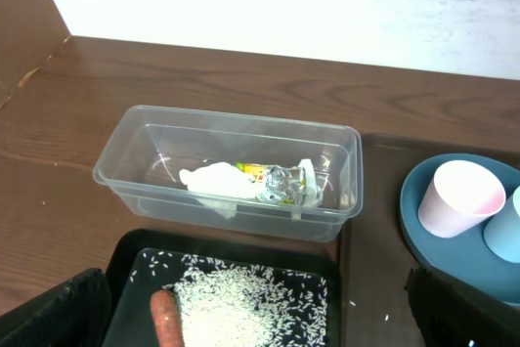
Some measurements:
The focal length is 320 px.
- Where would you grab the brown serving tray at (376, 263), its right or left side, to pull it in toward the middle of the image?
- Left.
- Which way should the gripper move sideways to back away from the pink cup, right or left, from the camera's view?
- Left.
